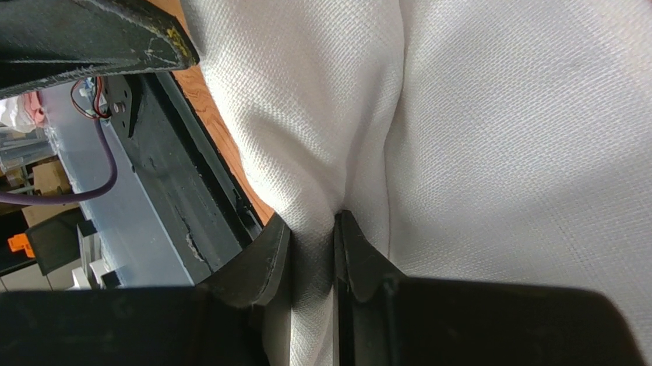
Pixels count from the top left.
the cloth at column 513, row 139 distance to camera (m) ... 0.103
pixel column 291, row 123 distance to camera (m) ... 0.113
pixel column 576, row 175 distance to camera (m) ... 0.096
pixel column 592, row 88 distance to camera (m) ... 0.088
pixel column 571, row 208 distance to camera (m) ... 0.099
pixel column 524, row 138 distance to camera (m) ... 0.101
